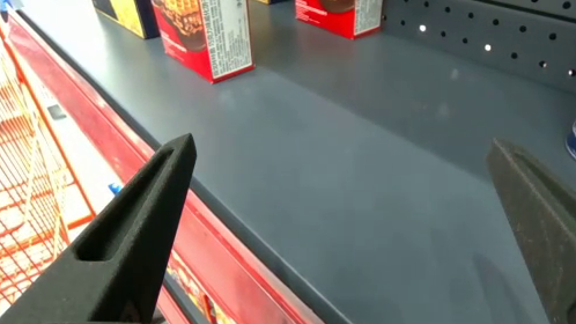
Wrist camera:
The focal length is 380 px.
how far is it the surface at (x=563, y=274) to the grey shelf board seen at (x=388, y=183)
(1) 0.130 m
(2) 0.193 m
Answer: 1
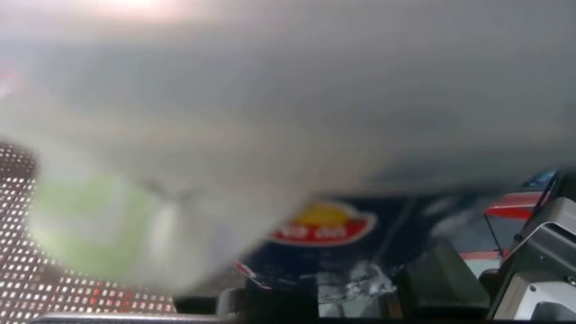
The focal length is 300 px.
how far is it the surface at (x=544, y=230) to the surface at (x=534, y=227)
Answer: 0.012 m
